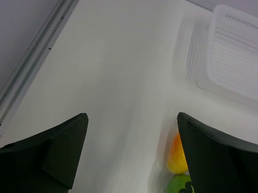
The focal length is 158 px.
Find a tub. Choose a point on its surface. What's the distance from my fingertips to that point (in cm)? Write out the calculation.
Where the fingertips would meet: at (132, 117), depth: about 14.9 cm
Tub: at (238, 52), depth: about 54.0 cm
Forward = object depth - fingertip depth = 54.0 - 14.9 = 39.1 cm
Right of the fingertips: about 37.0 cm
Down from the fingertips: about -17.3 cm
Total distance = sqrt(forward^2 + right^2 + down^2) = sqrt(39.1^2 + 37.0^2 + (-17.3)^2) = 56.5 cm
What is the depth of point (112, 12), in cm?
48.8
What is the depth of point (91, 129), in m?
0.375
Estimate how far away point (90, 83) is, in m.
0.408
